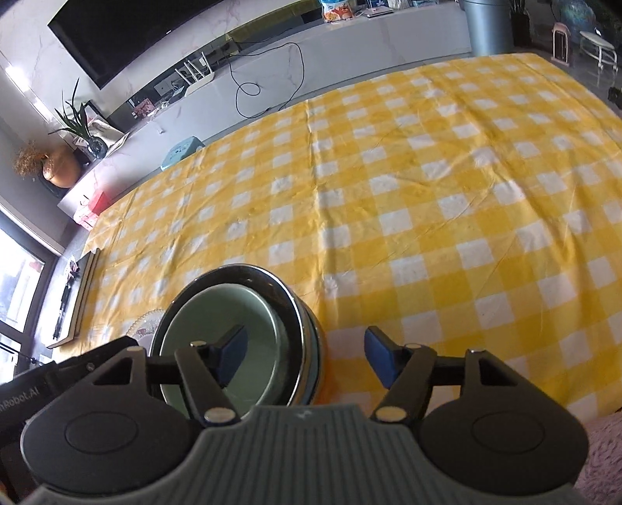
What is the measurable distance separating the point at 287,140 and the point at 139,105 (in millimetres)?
1699

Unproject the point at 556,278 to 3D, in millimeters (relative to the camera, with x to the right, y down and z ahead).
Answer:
(207, 14, 175)

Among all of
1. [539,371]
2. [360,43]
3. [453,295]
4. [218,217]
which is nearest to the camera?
[539,371]

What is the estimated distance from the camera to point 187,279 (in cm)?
34.3

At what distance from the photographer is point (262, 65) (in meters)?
1.17

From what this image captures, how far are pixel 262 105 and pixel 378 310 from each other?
1434mm

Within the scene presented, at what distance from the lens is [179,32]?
1.11 m

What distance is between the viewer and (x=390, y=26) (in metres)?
1.01

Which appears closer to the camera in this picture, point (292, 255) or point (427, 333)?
point (427, 333)

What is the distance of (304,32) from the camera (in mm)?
1143

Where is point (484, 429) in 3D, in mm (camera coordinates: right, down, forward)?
(38, 36, 46)

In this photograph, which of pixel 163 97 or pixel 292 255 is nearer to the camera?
pixel 292 255

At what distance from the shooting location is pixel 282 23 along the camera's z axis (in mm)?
1177

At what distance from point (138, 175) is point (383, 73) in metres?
1.58

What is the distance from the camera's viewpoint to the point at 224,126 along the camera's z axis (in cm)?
142.9

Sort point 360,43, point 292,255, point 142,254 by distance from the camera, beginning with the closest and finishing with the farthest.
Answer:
point 292,255 < point 142,254 < point 360,43

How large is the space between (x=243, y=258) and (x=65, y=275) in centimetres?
51.3

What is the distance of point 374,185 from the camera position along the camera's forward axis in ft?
0.99

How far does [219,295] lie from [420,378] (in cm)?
12.7

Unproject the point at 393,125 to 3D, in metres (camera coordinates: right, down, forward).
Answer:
(0.115, -0.181, 0.343)

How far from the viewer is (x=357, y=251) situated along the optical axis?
268 millimetres

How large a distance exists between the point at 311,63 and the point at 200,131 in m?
0.71

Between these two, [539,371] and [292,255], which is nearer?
[539,371]
